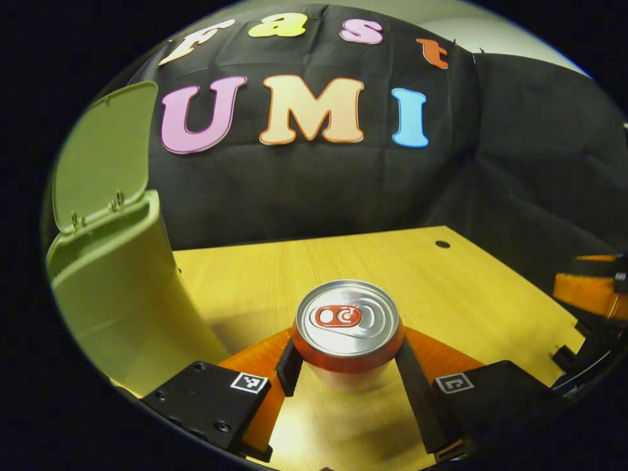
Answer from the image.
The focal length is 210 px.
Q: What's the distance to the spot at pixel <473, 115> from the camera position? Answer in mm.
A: 480
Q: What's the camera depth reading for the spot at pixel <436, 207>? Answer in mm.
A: 646
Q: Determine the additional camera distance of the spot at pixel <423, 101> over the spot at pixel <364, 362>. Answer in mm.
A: 415
